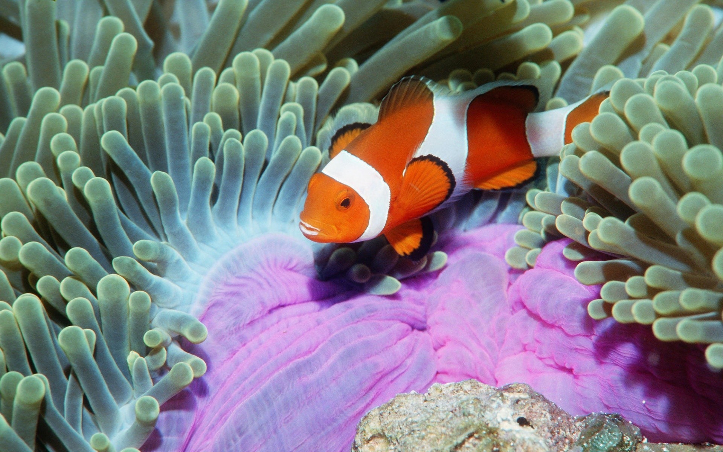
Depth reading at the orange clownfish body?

15.9 centimeters.

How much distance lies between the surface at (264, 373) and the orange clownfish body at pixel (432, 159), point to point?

5.8 centimeters.

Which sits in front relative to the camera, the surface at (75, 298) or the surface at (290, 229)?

The surface at (75, 298).

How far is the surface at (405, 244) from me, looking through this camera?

16.5 centimeters.

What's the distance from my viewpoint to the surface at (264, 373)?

15.1 centimeters.

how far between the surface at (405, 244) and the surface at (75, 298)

7.1 centimeters.

